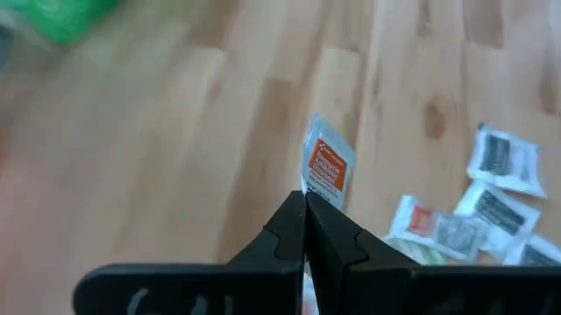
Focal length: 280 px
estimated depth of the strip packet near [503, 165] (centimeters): 23.1
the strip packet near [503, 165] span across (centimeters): 5.8
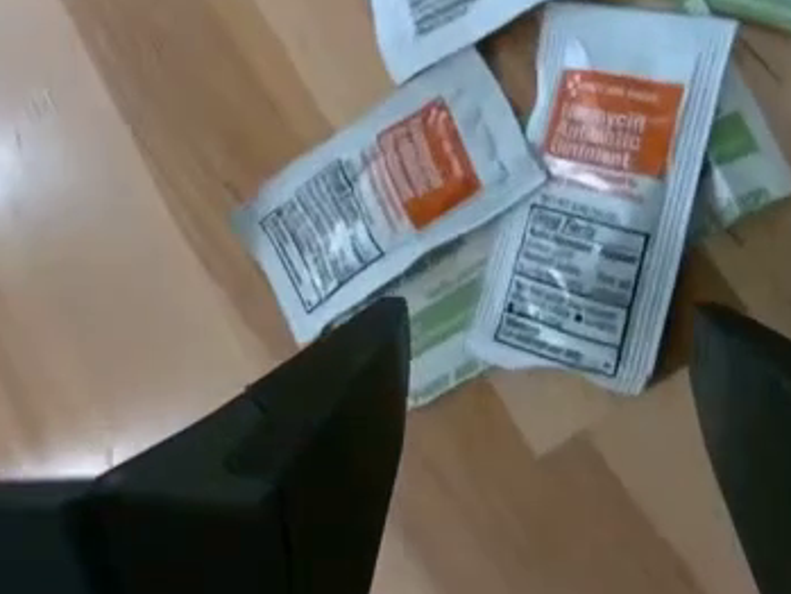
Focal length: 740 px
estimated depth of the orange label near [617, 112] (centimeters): 11.7
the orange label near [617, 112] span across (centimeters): 2.0
